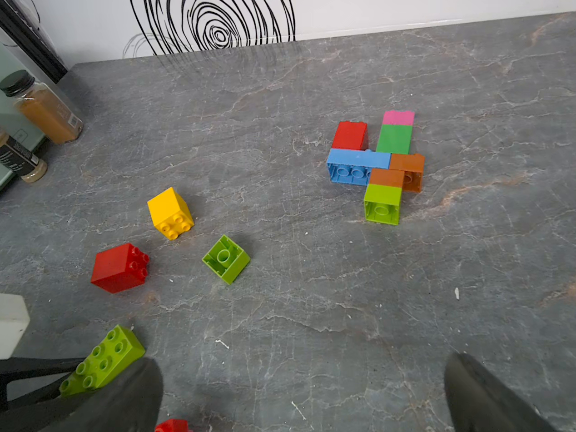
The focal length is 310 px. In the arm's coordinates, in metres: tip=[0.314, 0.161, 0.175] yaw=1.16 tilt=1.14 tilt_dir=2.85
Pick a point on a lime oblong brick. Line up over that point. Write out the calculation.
Lime oblong brick: pixel (228, 259)
Spot straight below the gripper: (360, 418)
Error right in the image: about -0.112 m
Error up in the image: about 0.119 m
Image right, in the arm's axes = (cos(yaw), sin(yaw)) = (cos(1.16), sin(1.16)) = (0.399, 0.917)
Image up, in the arm's axes = (-sin(yaw), cos(yaw)) = (-0.917, 0.399)
Move = error right * image right + error up * image up = -0.112 * (0.399, 0.917) + 0.119 * (-0.917, 0.399) = (-0.154, -0.055) m
New position = tip + move = (0.314, 0.161) + (-0.154, -0.055) = (0.160, 0.106) m
Length of the move = sqrt((-0.154)^2 + (-0.055)^2) = 0.164 m
Already lined up (within 0.02 m)? 0.164 >= 0.02, so no
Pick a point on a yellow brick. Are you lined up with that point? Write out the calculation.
Yellow brick: pixel (171, 214)
Spot straight below the gripper: (360, 418)
Error right in the image: about -0.183 m
Error up in the image: about 0.171 m
Image right, in the arm's axes = (cos(yaw), sin(yaw)) = (cos(1.16), sin(1.16)) = (0.399, 0.917)
Image up, in the arm's axes = (-sin(yaw), cos(yaw)) = (-0.917, 0.399)
Move = error right * image right + error up * image up = -0.183 * (0.399, 0.917) + 0.171 * (-0.917, 0.399) = (-0.230, -0.100) m
New position = tip + move = (0.314, 0.161) + (-0.230, -0.100) = (0.084, 0.061) m
Length of the move = sqrt((-0.230)^2 + (-0.100)^2) = 0.251 m
Lined up (within 0.02 m)? 0.251 >= 0.02, so no
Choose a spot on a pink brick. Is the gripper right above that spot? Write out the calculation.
Pink brick: pixel (394, 117)
Spot straight below the gripper: (360, 418)
Error right in the image: about 0.068 m
Error up in the image: about 0.251 m
Image right, in the arm's axes = (cos(yaw), sin(yaw)) = (cos(1.16), sin(1.16)) = (0.399, 0.917)
Image up, in the arm's axes = (-sin(yaw), cos(yaw)) = (-0.917, 0.399)
Move = error right * image right + error up * image up = 0.068 * (0.399, 0.917) + 0.251 * (-0.917, 0.399) = (-0.203, 0.163) m
New position = tip + move = (0.314, 0.161) + (-0.203, 0.163) = (0.111, 0.324) m
Length of the move = sqrt((-0.203)^2 + 0.163^2) = 0.260 m
Lined up (within 0.02 m)? 0.260 >= 0.02, so no
